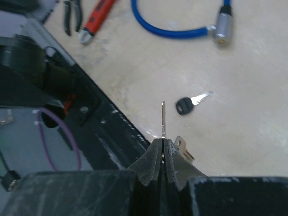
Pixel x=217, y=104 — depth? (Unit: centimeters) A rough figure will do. About 28 cm.
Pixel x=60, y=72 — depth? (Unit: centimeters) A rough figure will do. About 40 cm.
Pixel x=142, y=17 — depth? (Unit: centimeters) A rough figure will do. About 39 cm.
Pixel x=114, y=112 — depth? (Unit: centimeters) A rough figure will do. About 37 cm.
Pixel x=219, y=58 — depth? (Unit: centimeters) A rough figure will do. About 29 cm.
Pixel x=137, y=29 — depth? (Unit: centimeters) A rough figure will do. About 39 cm.
